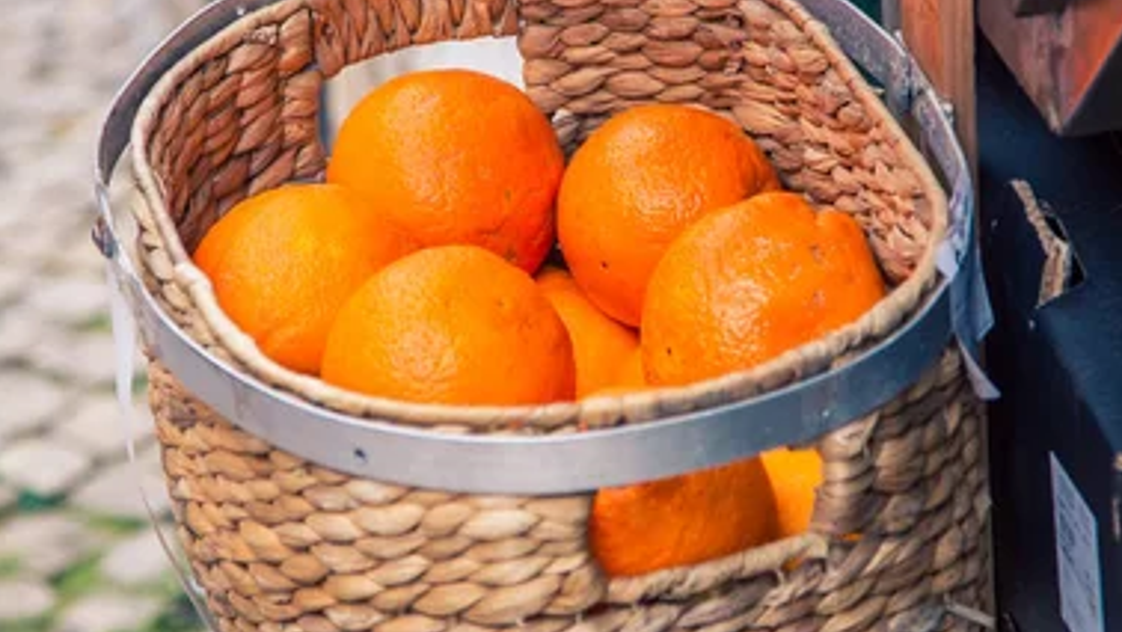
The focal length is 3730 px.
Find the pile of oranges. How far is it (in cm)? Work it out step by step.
Pixel: (541, 321)
Opposite edges: (233, 209), (850, 321)
Size in the image = √((850 - 233)² + (321 - 209)²) = 627 px
Real size ≈ 21.7 cm
Distance from the camera = focal length × real size / size in the image = 3730 × 21.7 / 627 = 129.1 cm
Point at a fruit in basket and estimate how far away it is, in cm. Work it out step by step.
Pixel: (452, 333)
Opposite edges: (333, 327), (568, 339)
Size in the image = √((568 - 333)² + (339 - 327)²) = 235 px
Real size ≈ 7.8 cm
Distance from the camera = focal length × real size / size in the image = 3730 × 7.8 / 235 = 123.8 cm
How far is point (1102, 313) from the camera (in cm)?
128.7
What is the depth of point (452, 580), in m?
1.178
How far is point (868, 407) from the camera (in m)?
1.181
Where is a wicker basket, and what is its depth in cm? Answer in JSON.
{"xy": [514, 583], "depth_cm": 117.1}
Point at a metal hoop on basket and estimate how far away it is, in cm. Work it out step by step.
Pixel: (583, 446)
Opposite edges: (120, 277), (975, 286)
Size in the image = √((975 - 120)² + (286 - 277)²) = 855 px
Real size ≈ 26.8 cm
Distance from the camera = focal length × real size / size in the image = 3730 × 26.8 / 855 = 116.9 cm
